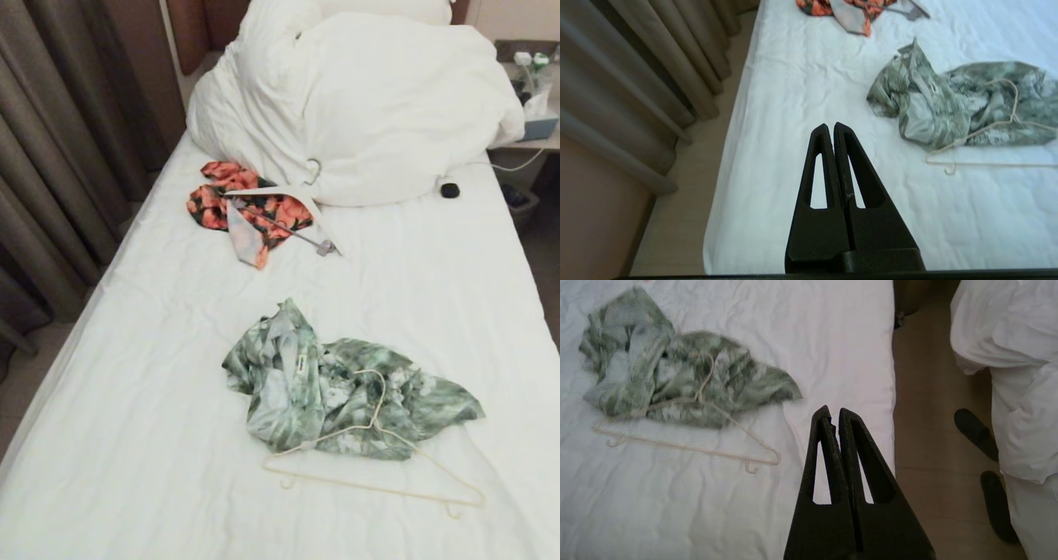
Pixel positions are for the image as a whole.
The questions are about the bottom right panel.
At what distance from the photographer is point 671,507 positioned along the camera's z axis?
537 mm

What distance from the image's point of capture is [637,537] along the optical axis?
510 mm

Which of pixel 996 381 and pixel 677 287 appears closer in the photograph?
pixel 677 287

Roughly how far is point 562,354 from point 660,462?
42.0 cm

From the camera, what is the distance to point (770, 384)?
2.103 feet

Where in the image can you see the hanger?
[688, 446]

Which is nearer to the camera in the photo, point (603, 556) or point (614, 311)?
point (603, 556)

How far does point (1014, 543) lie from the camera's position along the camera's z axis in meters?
1.02

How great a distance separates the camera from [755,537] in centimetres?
51.3

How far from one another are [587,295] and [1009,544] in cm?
163.6

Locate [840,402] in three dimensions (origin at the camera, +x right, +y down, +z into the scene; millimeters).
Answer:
(72, -40, 654)

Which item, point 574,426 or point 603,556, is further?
point 574,426

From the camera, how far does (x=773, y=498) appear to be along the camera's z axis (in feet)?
1.78

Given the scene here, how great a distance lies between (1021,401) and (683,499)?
876 mm

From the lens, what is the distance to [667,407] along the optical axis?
61.1 cm

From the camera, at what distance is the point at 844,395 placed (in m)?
0.67

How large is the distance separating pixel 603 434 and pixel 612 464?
80 mm

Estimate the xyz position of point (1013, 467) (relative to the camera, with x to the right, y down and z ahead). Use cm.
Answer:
(55.9, 12.9, 74.6)
